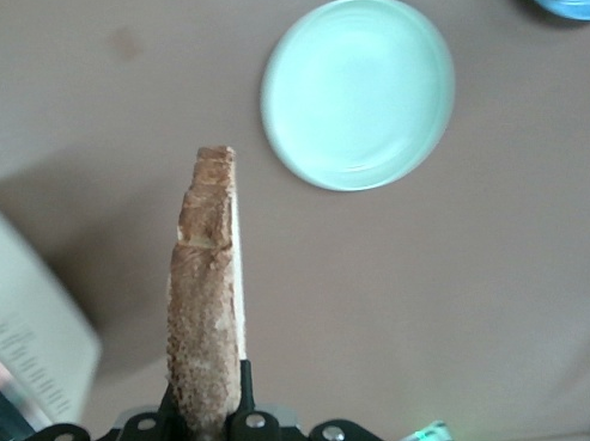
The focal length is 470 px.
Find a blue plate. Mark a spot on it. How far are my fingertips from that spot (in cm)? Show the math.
Where the fingertips would meet: pixel (214, 386), depth ≈ 16.4 cm
Blue plate: pixel (357, 96), depth ≈ 50.4 cm
Forward = object depth − fingertip depth = 50.4 − 16.4 = 34.0 cm
Right of the fingertips ≈ 13.4 cm
Down from the fingertips ≈ -18.8 cm
Total distance = √(forward² + right² + down²) = √(34.0² + 13.4² + (-18.8)²) = 41.1 cm
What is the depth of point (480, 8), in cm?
49.8
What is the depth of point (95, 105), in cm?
48.0
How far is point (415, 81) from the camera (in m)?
0.504
